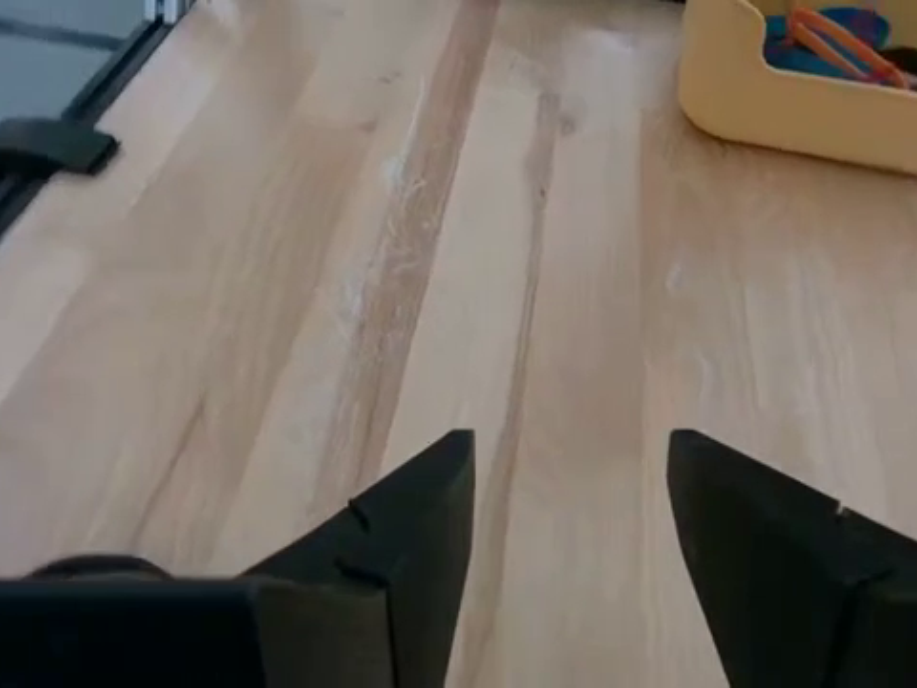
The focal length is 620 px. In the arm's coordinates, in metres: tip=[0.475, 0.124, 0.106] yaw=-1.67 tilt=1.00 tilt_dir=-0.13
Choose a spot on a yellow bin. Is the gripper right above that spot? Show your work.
Yellow bin: at (831, 117)
Going straight down, the gripper lands at: (524, 610)
Error right in the image ≈ 0.154 m
Error up in the image ≈ 0.225 m
Image right, in the arm's axes = (cos(yaw), sin(yaw)) = (cos(-1.67), sin(-1.67)) = (-0.099, -0.995)
Image up, in the arm's axes = (-sin(yaw), cos(yaw)) = (0.995, -0.099)
Move = error right · image right + error up · image up = 0.154 · (-0.099, -0.995) + 0.225 · (0.995, -0.099) = (0.209, -0.176) m
New position = tip + move = (0.475, 0.124) + (0.209, -0.176) = (0.684, -0.052) m
Length of the move = √(0.209² + (-0.176)²) = 0.273 m
Lined up (within 0.02 m)? 0.273 ≥ 0.02, so no
